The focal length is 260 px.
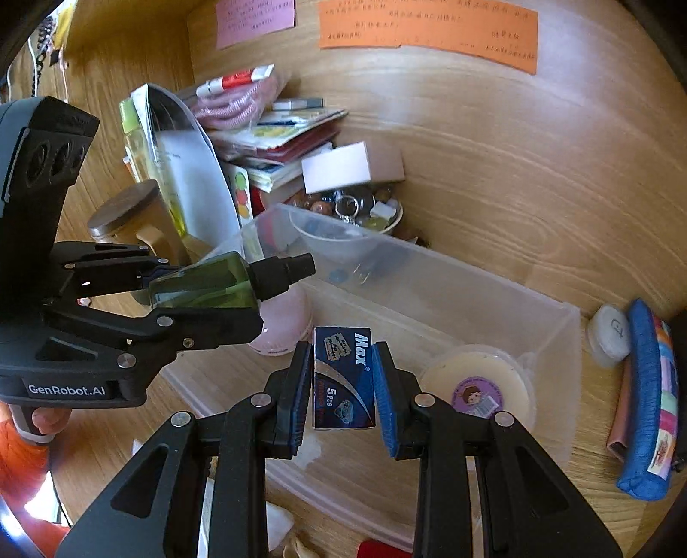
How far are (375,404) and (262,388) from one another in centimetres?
11.4

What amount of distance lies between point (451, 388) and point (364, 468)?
8.4 cm

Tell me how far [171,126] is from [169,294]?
0.713ft

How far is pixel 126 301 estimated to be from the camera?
25.1 cm

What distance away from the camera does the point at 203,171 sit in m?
0.22

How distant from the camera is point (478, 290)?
0.16 m

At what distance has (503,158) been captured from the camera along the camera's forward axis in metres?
0.18

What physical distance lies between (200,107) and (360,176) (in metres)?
0.20

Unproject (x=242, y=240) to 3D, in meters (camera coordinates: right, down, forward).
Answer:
(-0.078, -0.037, 0.203)

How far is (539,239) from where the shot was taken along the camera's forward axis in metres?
0.20

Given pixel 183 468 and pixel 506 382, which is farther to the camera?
pixel 506 382

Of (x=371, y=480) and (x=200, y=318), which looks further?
(x=371, y=480)

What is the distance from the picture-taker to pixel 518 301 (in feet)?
0.48

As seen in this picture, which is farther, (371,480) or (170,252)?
(170,252)

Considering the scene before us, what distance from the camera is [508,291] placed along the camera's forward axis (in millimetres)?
148

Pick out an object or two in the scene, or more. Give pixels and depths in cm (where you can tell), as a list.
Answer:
- round cream container (480, 386): 11.2 cm
- blue pencil case (648, 394)
- bin (536, 326): 14.8 cm
- pink round case (283, 326): 18.3 cm

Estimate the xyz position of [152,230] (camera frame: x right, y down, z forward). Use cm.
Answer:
(-16.3, -4.9, 18.8)

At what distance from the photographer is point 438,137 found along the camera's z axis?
20.6 cm
